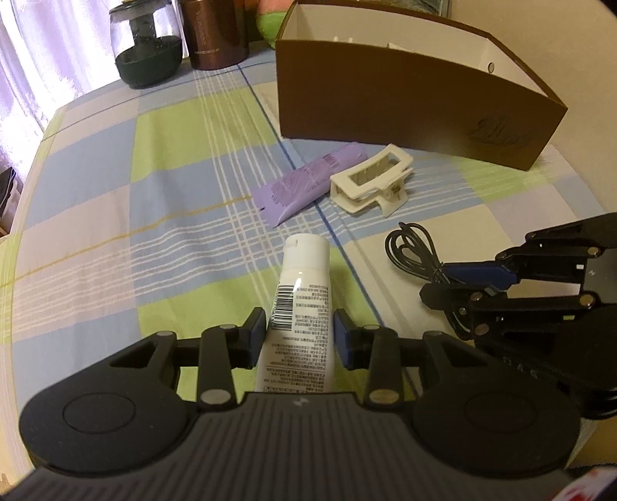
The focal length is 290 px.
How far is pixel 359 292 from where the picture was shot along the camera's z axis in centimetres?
21.6

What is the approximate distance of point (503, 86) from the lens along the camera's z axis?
0.663ft

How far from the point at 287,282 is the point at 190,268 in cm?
10.7

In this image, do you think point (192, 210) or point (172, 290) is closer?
point (172, 290)

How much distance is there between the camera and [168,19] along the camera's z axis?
326 millimetres

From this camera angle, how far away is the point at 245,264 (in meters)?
0.228

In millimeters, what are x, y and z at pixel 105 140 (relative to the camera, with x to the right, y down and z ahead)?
(-272, -147, 313)

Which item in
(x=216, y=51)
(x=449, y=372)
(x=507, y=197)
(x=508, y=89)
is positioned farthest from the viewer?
(x=216, y=51)

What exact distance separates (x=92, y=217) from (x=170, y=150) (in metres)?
0.119

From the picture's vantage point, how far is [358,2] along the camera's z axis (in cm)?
32.2

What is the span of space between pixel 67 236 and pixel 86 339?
0.407 ft

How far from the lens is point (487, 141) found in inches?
10.58

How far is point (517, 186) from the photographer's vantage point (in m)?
0.280

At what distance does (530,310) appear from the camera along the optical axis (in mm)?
93

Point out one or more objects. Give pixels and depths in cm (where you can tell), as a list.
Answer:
- open brown box (417, 112): 25.5 cm
- cable (412, 246)
- purple tube (308, 179): 24.9 cm
- white tube (301, 304): 14.7 cm
- white hair clip (372, 179): 25.5 cm
- brown cylinder (214, 32): 35.4 cm

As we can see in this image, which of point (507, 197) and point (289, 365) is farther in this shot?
point (507, 197)

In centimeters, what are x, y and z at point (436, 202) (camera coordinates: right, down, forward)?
(13.5, -4.4, 26.2)

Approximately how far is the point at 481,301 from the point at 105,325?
265mm
